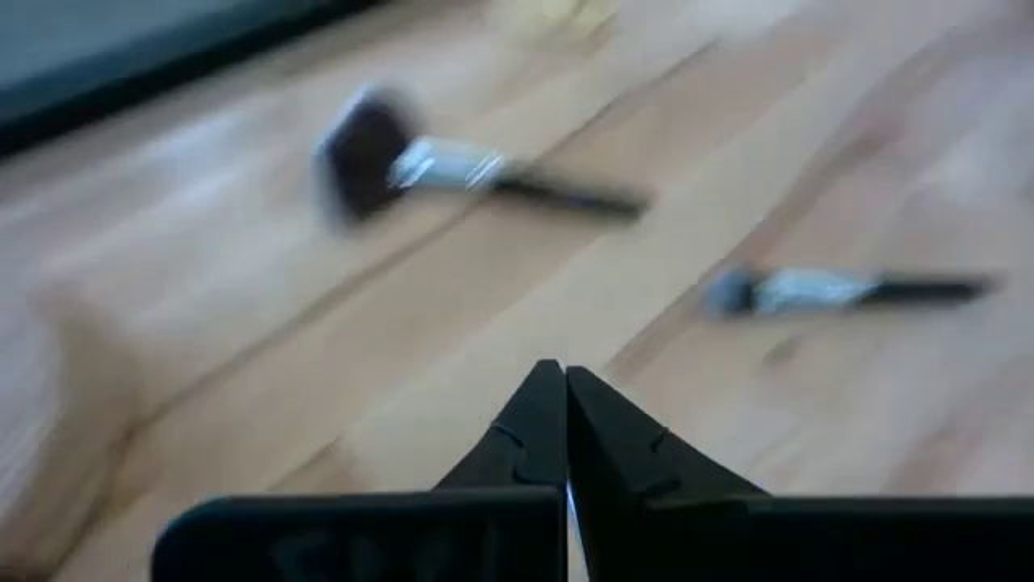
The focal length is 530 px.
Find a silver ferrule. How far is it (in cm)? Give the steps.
Position in the image: (437, 164)
Opposite edges: (395, 163), (504, 163)
Size in pixels = 504 − 395 = 109 px
Real size ≈ 5.3 cm
Depth = focal length × real size / size in pixels = 530 × 5.3 / 109 = 25.8 cm
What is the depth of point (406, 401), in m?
0.196
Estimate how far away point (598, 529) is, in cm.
7.7
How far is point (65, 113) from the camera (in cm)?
22.4
